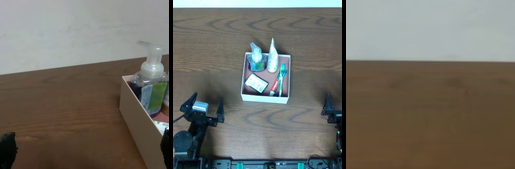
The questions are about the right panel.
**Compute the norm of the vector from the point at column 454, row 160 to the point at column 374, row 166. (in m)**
0.086 meters.

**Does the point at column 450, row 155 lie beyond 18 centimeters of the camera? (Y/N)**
Y.

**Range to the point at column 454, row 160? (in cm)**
39.2 centimeters.

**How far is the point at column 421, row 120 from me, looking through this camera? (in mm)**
461 millimeters.

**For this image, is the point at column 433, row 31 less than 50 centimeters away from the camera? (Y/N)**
N.

